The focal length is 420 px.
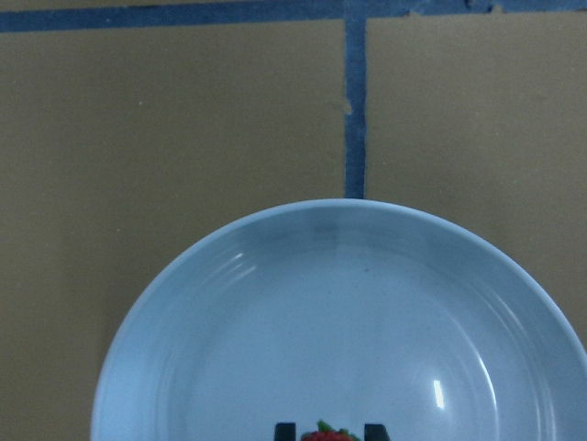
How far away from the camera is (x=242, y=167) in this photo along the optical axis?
0.190 m

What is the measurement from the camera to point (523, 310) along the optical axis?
0.164 metres

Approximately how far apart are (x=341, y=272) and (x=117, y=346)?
0.315 feet

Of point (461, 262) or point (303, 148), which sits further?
point (303, 148)

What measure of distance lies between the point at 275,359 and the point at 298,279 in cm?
3.7

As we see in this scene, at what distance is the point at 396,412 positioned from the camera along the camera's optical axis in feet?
0.600

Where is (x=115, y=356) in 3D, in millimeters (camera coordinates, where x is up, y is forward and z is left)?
(-55, 170, 72)

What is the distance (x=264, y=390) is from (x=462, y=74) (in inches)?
6.39

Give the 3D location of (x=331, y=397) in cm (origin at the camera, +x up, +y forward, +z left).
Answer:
(-7.8, 18.5, -1.6)

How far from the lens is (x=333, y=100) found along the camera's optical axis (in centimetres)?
18.7

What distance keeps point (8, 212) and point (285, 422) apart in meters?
0.160

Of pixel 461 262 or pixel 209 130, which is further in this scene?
pixel 209 130

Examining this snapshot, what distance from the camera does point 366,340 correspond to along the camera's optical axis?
183 millimetres

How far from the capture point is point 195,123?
0.629 feet

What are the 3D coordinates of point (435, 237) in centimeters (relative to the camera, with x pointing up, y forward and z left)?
(-0.7, 16.4, -5.4)

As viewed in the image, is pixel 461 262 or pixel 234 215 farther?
pixel 234 215

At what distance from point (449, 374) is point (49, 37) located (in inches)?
9.29

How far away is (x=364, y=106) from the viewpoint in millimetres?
186

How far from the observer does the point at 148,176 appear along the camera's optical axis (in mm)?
194

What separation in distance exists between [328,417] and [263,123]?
0.132 meters

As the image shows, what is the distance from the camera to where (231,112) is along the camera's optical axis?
191mm
